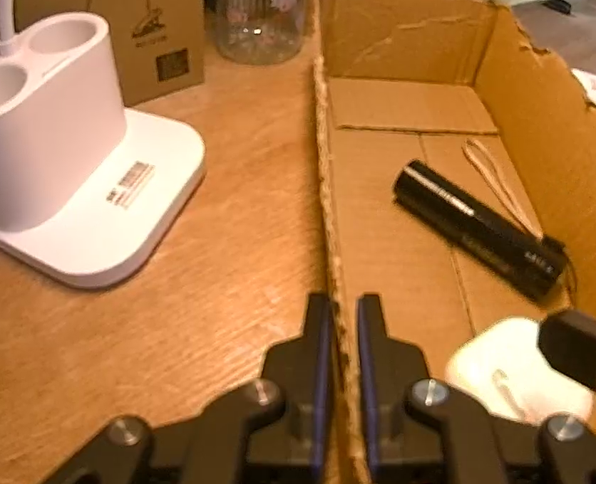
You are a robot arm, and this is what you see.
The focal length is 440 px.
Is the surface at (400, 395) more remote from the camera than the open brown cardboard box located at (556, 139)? no
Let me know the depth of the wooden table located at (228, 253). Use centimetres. 18.5
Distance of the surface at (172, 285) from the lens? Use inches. 6.8
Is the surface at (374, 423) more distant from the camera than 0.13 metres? no
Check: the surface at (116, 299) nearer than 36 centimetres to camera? yes
